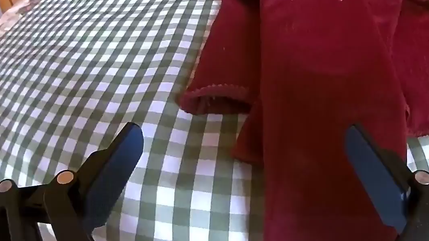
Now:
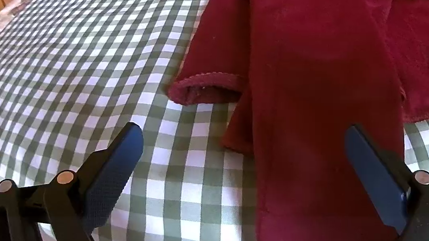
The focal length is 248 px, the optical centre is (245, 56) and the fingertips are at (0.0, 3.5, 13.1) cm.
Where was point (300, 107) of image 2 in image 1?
[309, 122]
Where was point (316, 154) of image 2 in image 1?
[322, 167]
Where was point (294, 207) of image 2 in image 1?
[301, 215]
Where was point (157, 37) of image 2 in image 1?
[167, 45]
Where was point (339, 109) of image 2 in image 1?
[347, 124]
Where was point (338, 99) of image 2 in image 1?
[345, 114]
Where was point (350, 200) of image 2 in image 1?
[353, 211]
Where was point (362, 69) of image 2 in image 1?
[368, 85]
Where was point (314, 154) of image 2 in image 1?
[321, 167]
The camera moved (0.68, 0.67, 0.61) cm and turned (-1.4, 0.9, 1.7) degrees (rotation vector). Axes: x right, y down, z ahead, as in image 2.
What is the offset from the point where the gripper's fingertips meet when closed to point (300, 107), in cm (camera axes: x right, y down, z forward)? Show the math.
In image 1: (309, 122)
Lens distortion: small
Without the rotation = (309, 122) rotated by (1.4, -0.9, -1.7) degrees = (306, 113)
Parallax in x = 306 − 300 = 6 px, too small to triangulate
Estimated depth ≈ 19.0 cm
Right of the camera ≈ 4.4 cm
Down from the camera ≈ 4.1 cm
From the fingertips = (right, down, depth) − fingertips = (4.4, 4.1, 19.0) − (0.0, 3.5, 13.1) = (4.4, 0.6, 5.9) cm
If I closed now, would that point be between the fingertips? no
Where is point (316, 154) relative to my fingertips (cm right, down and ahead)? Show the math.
In image 1: (322, 167)
Lens distortion: too large to triangulate
Estimated depth ≈ 16.3 cm
Right of the camera ≈ 5.1 cm
Down from the camera ≈ 7.1 cm
From the fingertips = (right, down, depth) − fingertips = (5.1, 7.1, 16.3) − (0.0, 3.5, 13.1) = (5.1, 3.6, 3.2) cm
If I closed now, would that point be between the fingertips? no
